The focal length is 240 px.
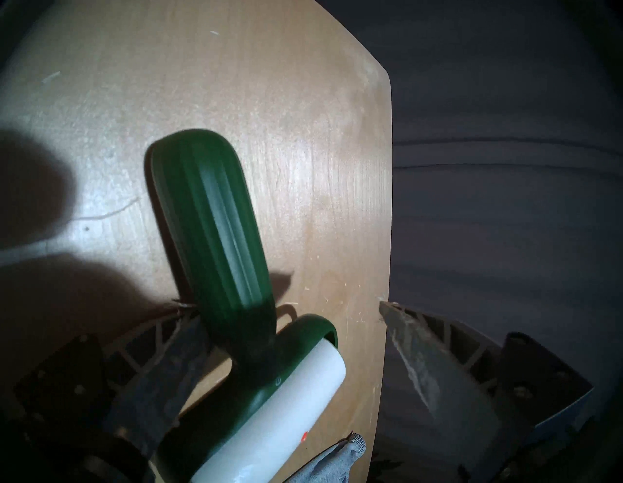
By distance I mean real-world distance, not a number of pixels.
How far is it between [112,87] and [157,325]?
85 millimetres

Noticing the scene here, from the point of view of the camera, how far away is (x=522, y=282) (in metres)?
0.736

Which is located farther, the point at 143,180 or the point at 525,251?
the point at 525,251

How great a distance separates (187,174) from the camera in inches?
2.83

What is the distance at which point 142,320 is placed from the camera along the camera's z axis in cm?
8.5

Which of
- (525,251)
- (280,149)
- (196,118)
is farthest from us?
(525,251)

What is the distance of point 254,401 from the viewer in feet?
0.319

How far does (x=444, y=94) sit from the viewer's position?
0.727m

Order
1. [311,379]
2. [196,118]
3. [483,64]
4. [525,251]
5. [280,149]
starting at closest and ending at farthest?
[196,118]
[311,379]
[280,149]
[483,64]
[525,251]

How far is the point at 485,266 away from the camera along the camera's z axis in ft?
2.643

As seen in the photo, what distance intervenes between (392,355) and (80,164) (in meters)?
1.305

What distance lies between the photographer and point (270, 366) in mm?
102

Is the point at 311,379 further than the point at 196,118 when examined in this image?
Yes

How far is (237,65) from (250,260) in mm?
98

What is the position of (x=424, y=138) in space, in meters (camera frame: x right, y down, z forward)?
(0.421, -0.364, 0.805)

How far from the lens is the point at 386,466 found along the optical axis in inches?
41.85

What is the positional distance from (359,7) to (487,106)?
637 mm

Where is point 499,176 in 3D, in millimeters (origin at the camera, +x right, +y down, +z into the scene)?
(645, -214, 705)

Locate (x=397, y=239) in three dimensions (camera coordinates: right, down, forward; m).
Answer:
(0.377, -0.004, 0.973)

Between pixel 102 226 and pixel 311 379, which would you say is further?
pixel 311 379

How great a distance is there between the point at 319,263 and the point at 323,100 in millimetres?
127

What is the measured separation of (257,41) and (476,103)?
2.884ft

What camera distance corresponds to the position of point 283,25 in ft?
0.423
